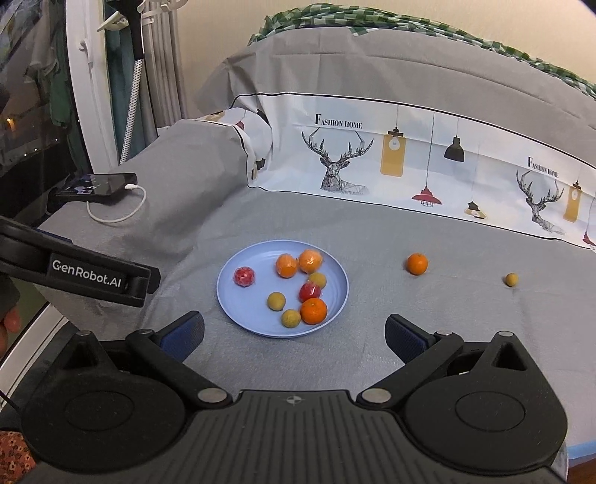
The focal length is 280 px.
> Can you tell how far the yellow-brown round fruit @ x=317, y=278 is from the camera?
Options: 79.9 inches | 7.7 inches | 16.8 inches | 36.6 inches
16.8 inches
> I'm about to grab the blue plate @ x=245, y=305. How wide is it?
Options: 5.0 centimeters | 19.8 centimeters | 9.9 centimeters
19.8 centimeters
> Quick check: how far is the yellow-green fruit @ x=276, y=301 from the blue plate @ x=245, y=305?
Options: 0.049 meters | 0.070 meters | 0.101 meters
0.049 meters
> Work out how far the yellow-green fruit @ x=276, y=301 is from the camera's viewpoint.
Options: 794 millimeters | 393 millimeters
393 millimeters
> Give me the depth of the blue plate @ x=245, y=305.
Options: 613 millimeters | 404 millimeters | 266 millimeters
404 millimeters
